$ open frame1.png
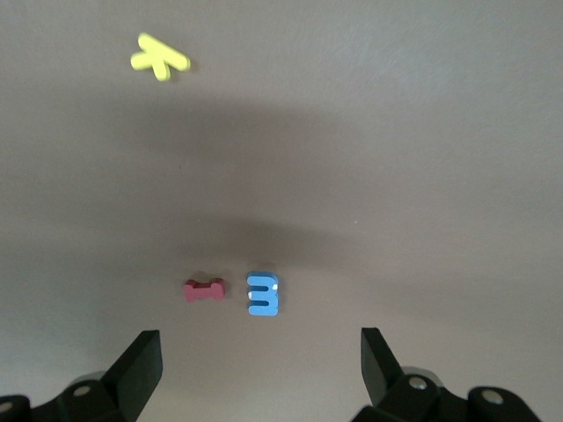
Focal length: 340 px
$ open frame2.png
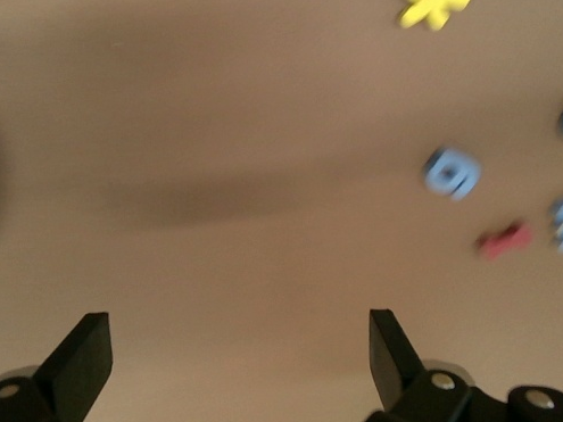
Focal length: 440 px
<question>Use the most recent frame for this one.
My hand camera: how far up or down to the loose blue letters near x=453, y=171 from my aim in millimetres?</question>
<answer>Up: 37 mm</answer>
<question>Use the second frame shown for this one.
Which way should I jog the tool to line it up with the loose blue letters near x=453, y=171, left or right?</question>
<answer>Right</answer>
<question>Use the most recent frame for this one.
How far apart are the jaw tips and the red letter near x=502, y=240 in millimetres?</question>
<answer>Approx. 222 mm</answer>
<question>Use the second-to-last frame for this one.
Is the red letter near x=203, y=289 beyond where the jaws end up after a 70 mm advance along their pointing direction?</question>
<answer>Yes</answer>
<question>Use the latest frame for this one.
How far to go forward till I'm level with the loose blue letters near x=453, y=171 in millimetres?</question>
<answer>Approx. 123 mm</answer>
